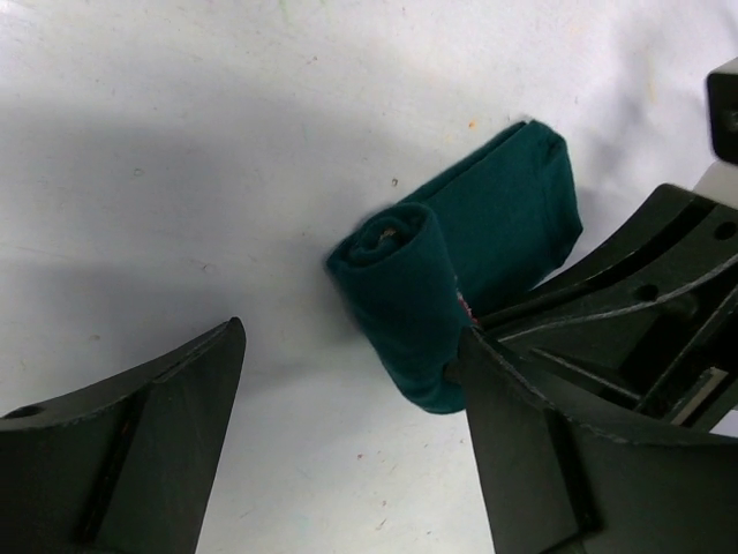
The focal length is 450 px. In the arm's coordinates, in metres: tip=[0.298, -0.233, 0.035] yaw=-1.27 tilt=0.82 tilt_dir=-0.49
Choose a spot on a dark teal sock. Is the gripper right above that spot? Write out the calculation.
Dark teal sock: at (486, 230)
Where the gripper would land: (311, 308)
Gap right in the picture ≈ 0.086 m
Gap up in the picture ≈ 0.020 m
Picture right, in the arm's axes = (cos(yaw), sin(yaw)) = (cos(-1.27), sin(-1.27)) = (0.296, -0.955)
Picture up, in the arm's axes = (-sin(yaw), cos(yaw)) = (0.955, 0.296)
Move = gap right × picture right + gap up × picture up = 0.086 × (0.296, -0.955) + 0.020 × (0.955, 0.296) = (0.045, -0.076) m
Target = tip + move = (0.298, -0.233) + (0.045, -0.076) = (0.343, -0.309) m
Length of the move = √(0.045² + (-0.076)²) = 0.088 m
Lined up (within 0.02 m)? 0.088 ≥ 0.02, so no
